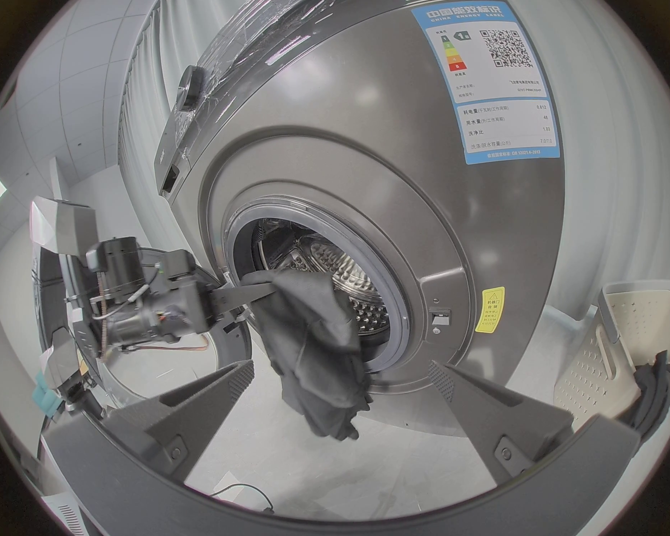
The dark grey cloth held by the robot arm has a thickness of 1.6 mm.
1. Where along the depth axis is the surface at (387, 414), counting from the camera (centimetres)? No need to be exact.
37 centimetres
2. distance from camera to the surface at (344, 239) (centimetres)? No need to be exact.
17 centimetres
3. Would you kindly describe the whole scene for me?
A robot arm is holding a dark grey cloth in front of the open drum of a grey front-loading washing machine. The machine has a blue and white energy label and a small yellow sticker on it. Pale curtains hang behind it, and a light-coloured basket with dark fabric stands on the right.
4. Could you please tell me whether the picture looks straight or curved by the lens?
Strongly curved, like a fisheye view
5. What's the range from the camera to the garment at (316, 352) (centimetres)? No need to be exact.
23 centimetres
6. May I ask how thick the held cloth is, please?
1.6 mm
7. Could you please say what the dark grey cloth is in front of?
It is in front of the washing machine's round opening.
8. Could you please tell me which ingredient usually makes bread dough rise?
Yeast
